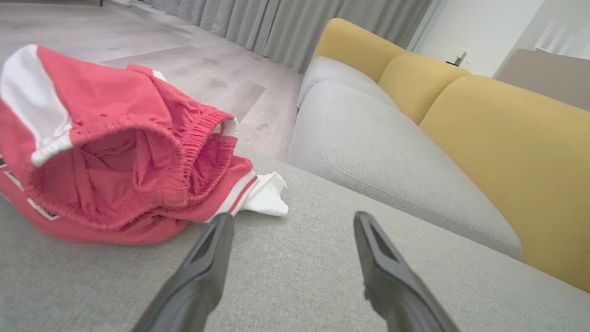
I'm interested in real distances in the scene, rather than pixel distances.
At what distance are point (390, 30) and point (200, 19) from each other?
2083 mm

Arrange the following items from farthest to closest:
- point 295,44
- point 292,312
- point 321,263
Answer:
point 295,44 > point 321,263 > point 292,312

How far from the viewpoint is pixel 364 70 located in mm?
2733

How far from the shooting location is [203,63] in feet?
7.384

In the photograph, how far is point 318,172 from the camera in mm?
660

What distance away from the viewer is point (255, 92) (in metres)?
2.125

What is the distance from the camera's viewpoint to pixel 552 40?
5.138ft

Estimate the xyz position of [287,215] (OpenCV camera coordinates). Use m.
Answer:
(-0.008, 0.052, 0.312)

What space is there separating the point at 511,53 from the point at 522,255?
1.421m

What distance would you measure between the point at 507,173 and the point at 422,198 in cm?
45.5

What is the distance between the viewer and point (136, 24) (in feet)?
7.899

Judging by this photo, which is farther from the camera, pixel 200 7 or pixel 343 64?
pixel 200 7

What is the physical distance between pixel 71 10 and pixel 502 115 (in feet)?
8.428

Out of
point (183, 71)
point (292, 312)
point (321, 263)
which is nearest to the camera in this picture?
point (292, 312)

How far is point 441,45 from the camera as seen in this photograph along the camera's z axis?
2585mm

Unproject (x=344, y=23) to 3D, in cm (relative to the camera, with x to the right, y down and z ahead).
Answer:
(42.2, -122.1, 272.3)

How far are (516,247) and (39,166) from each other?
0.880 meters

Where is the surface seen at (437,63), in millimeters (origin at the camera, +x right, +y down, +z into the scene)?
(843, -607, 1851)

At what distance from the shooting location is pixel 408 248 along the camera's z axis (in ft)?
1.153

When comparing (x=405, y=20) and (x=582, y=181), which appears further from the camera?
(x=405, y=20)

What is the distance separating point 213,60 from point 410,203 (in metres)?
2.148

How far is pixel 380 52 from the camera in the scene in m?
2.674
